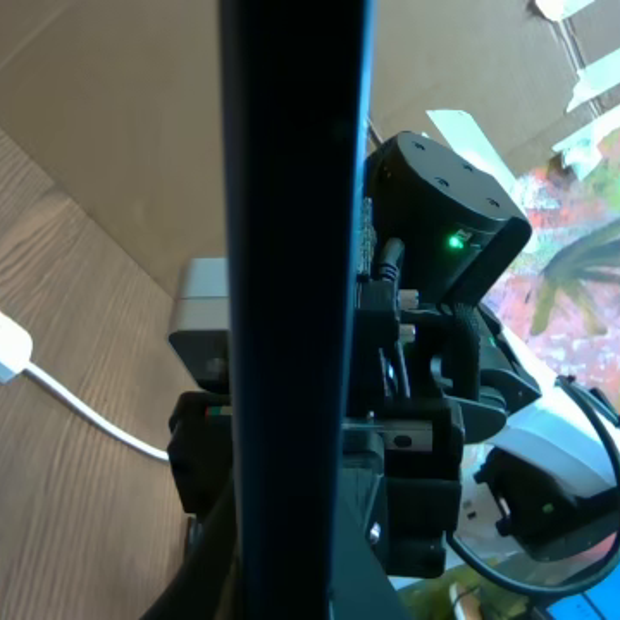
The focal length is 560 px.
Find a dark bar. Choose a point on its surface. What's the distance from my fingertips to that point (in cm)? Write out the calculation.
Where the fingertips would meet: at (283, 509), depth ~ 9.5 cm
Dark bar: at (297, 45), depth ~ 4.2 cm
Forward = object depth - fingertip depth = 4.2 - 9.5 = -5.3 cm
Right of the fingertips ~ 0.2 cm
Down from the fingertips ~ -5.4 cm
Total distance = sqrt(forward**2 + right**2 + down**2) = sqrt((-5.3)**2 + 0.2**2 + (-5.4)**2) = 7.6 cm
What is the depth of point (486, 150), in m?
0.888
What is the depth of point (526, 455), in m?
0.378
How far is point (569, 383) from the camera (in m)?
0.359
